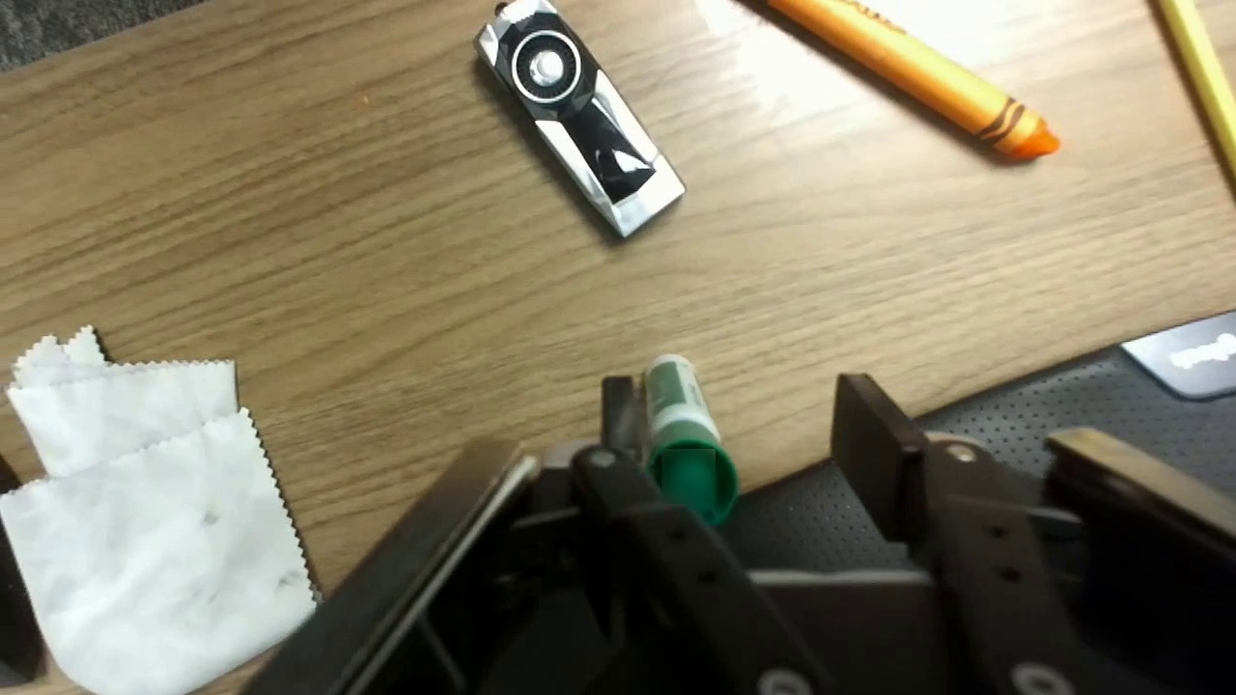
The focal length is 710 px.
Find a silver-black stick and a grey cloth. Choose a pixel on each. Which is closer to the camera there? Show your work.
Silver-black stick: at (579, 116), depth ≈ 22.7 cm
Grey cloth: at (146, 522), depth ≈ 26.6 cm
Depths: 22.7 < 26.6
Closer to the camera: silver-black stick
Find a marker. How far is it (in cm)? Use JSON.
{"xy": [679, 401], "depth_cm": 18.8}
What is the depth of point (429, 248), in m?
0.254
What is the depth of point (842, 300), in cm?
24.7
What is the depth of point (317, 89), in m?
0.249
